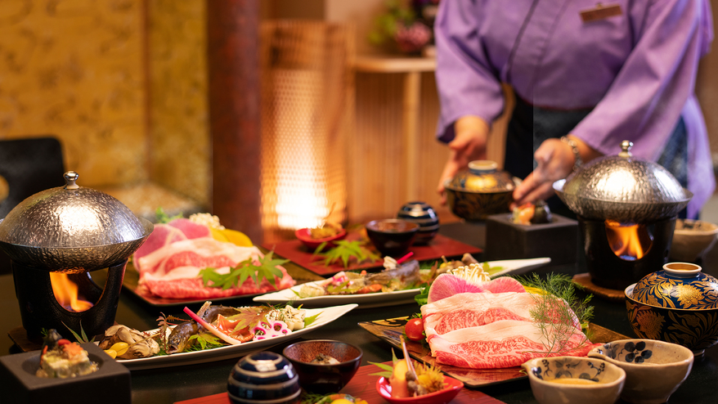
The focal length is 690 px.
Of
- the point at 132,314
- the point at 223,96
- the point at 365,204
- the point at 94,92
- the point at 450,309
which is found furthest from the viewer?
the point at 365,204

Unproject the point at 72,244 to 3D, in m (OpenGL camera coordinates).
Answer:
(-0.43, -0.07, -1.05)

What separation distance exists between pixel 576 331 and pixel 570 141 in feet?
3.52

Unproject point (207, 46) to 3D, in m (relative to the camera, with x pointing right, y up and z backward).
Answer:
(-0.76, 0.78, -3.45)

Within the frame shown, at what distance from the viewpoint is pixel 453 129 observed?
2.43m

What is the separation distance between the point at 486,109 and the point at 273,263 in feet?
3.86

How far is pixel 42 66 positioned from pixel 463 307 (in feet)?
11.6

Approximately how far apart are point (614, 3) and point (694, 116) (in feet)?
1.65

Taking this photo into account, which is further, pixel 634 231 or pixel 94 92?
pixel 94 92

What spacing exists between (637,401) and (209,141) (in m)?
3.26

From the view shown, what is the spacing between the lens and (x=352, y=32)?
13.2 ft

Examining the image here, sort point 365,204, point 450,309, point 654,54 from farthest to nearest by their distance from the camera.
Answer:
point 365,204, point 654,54, point 450,309

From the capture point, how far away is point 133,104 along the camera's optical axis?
166 inches

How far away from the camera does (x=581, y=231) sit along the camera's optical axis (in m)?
1.48

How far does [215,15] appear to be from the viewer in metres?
3.33

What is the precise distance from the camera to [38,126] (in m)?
3.94

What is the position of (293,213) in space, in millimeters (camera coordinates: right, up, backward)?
(-384, -69, -4035)

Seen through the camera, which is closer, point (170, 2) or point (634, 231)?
point (634, 231)

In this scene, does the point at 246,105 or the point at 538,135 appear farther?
the point at 246,105

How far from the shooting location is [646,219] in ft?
4.49

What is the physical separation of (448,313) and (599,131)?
113cm

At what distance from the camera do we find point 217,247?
4.93ft

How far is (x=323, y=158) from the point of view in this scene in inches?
160
